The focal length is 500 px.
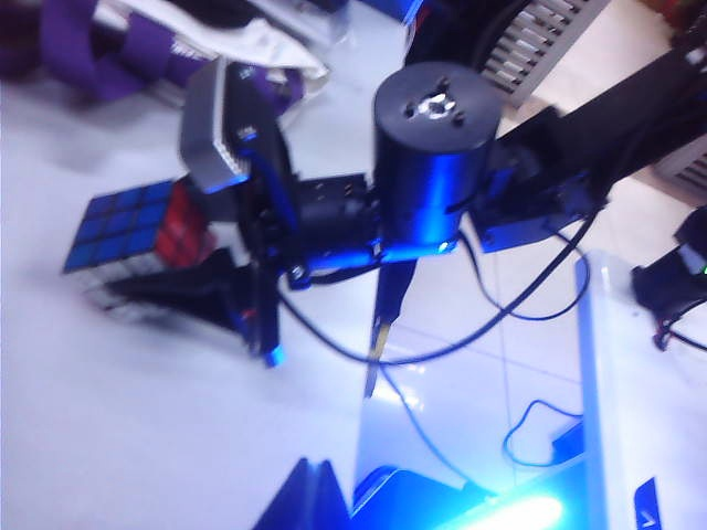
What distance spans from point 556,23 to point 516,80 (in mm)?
276

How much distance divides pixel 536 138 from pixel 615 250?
1.965m

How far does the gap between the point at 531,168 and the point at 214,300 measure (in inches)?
8.10

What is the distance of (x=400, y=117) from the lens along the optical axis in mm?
247

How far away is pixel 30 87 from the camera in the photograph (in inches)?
15.46

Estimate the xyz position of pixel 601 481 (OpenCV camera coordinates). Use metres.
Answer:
(0.201, 0.182, 0.425)

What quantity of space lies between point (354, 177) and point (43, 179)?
0.226m

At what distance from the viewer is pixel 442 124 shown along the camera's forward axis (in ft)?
0.796

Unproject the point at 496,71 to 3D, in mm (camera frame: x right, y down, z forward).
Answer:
(583, -854, 2201)

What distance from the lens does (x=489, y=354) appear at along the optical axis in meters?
1.451

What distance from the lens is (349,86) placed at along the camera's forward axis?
0.570 metres

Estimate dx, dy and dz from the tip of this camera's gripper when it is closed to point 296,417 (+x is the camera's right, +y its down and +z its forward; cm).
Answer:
(-3.6, 6.5, 24.5)

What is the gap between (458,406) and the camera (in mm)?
1312

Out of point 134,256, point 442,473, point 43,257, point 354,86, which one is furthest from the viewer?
point 442,473

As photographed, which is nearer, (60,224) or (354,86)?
(60,224)

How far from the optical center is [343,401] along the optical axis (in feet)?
1.182

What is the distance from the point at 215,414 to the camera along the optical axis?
1.049ft

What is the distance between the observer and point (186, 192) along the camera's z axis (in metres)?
0.312

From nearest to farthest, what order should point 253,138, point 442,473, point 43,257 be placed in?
point 253,138 → point 43,257 → point 442,473

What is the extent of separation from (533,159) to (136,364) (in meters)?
0.279

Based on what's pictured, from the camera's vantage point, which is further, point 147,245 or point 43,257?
point 43,257

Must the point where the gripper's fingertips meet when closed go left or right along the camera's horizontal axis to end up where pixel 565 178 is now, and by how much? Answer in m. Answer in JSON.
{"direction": "right", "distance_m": 0.129}

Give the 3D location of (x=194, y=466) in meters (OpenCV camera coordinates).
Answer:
(-0.100, 0.119, 0.299)

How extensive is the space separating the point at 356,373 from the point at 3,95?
1.114ft

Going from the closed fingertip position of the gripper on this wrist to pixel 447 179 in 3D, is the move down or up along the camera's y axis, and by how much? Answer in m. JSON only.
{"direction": "up", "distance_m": 0.081}

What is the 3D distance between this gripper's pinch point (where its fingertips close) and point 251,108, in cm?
19.0

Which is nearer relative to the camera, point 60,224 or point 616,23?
point 60,224
